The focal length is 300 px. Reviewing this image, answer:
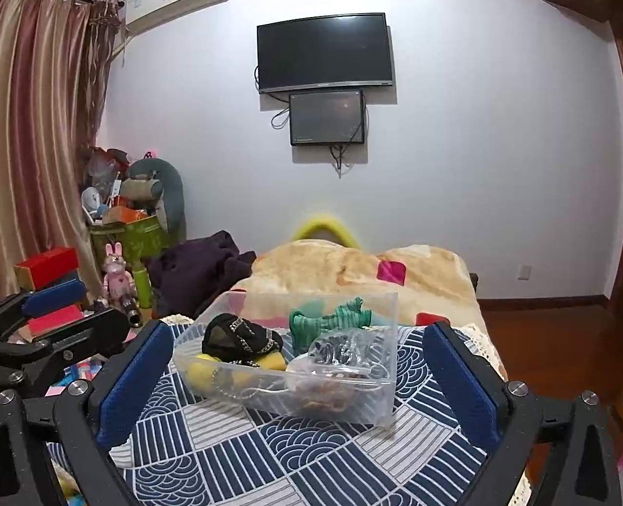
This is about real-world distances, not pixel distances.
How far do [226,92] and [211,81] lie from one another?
0.13m

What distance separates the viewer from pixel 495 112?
4.248 ft

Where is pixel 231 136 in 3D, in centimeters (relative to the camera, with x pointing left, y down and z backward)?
(47.3, -69.5, -165.0)

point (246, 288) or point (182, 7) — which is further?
point (182, 7)

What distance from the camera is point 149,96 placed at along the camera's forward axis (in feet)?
5.43

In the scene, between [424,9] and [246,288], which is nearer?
[246,288]

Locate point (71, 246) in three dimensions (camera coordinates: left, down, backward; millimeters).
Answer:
(1489, -26, -1434)

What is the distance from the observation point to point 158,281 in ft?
3.15

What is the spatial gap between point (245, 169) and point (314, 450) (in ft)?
5.42

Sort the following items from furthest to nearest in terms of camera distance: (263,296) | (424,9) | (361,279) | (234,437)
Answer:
1. (424,9)
2. (361,279)
3. (263,296)
4. (234,437)

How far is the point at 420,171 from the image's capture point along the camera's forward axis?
1.50m

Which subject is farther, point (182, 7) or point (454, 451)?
point (182, 7)

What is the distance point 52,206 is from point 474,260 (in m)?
2.57

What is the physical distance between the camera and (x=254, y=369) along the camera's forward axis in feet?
0.91

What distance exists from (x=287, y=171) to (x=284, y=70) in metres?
0.58

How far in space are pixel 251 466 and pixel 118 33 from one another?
8.994 ft

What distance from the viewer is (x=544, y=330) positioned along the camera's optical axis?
1358mm

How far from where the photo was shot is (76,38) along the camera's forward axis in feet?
3.93

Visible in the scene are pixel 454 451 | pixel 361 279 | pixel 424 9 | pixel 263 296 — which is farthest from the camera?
pixel 424 9

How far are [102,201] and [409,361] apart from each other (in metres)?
2.05

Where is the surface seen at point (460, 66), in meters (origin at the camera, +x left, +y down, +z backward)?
(-0.831, -0.998, -1.257)

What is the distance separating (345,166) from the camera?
1.58m

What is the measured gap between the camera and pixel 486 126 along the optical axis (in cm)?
133.6
